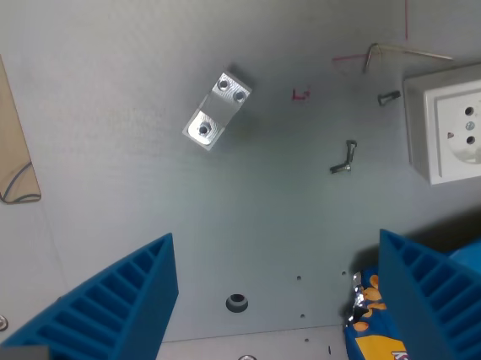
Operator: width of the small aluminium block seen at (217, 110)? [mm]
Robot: 22
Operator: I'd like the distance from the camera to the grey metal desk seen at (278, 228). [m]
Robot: 0.401
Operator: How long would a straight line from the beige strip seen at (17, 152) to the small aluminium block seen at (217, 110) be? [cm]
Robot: 15.3
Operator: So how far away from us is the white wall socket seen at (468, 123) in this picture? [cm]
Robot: 33.3
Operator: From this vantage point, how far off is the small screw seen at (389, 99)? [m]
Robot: 0.360
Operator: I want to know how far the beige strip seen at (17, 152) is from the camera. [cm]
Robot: 37.0
